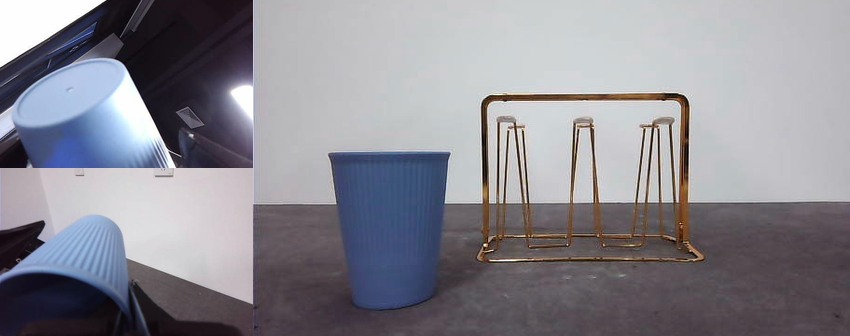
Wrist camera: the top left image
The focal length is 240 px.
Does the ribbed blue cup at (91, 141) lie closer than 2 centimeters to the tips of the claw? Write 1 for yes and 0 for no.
0
